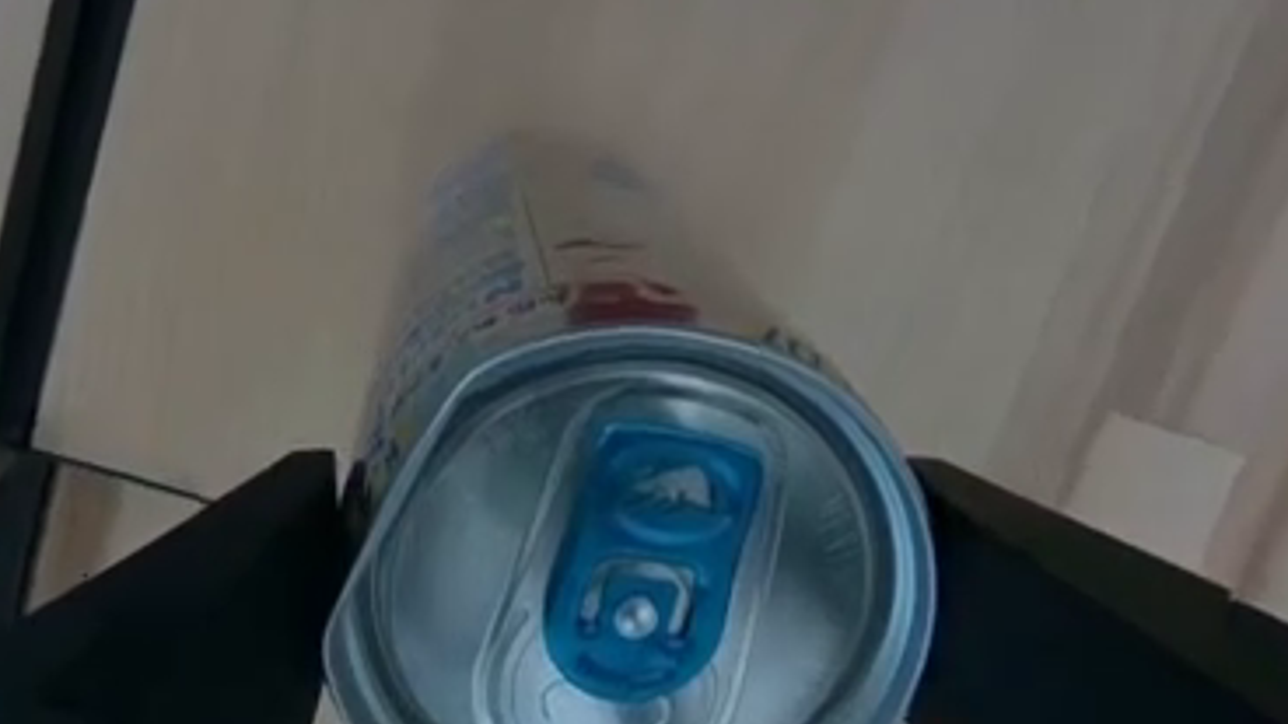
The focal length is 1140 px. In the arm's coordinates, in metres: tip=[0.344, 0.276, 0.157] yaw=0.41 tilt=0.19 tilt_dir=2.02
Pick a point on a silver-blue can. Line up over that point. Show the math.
Silver-blue can: at (631, 627)
Where the gripper would land: (648, 520)
Offset right in the image: about -0.002 m
Offset up in the image: about -0.004 m
Image right, in the arm's axes = (cos(yaw), sin(yaw)) = (cos(0.41), sin(0.41)) = (0.917, 0.399)
Image up, in the arm's axes = (-sin(yaw), cos(yaw)) = (-0.399, 0.917)
Move = offset right * image right + offset up * image up = -0.002 * (0.917, 0.399) + (-0.004) * (-0.399, 0.917) = (0.000, -0.004) m
Target = tip + move = (0.344, 0.276) + (0.000, -0.004) = (0.344, 0.272) m
Length of the move = sqrt(0.000^2 + (-0.004)^2) = 0.004 m
Lined up before the move (within 0.02 m)? 0.004 < 0.02, so yes
